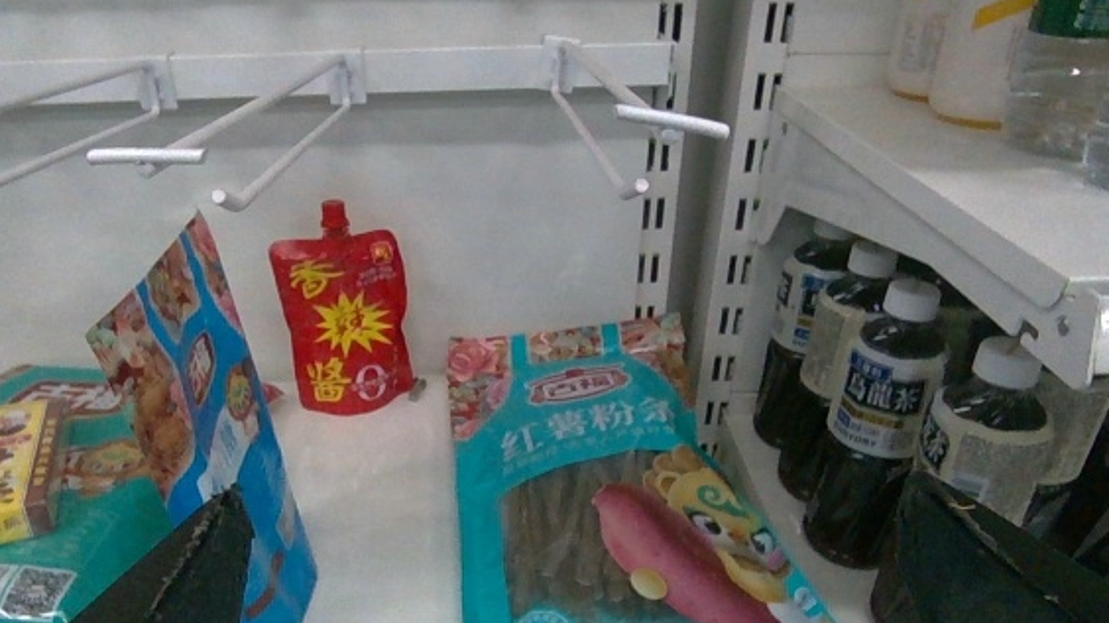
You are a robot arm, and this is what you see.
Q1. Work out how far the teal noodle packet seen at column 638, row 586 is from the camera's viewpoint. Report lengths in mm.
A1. 424mm.

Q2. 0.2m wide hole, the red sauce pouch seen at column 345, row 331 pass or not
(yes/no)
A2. Yes.

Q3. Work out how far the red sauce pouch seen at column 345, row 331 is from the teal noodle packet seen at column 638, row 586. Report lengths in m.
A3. 0.311m.

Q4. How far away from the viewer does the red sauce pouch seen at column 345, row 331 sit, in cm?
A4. 62.2cm.

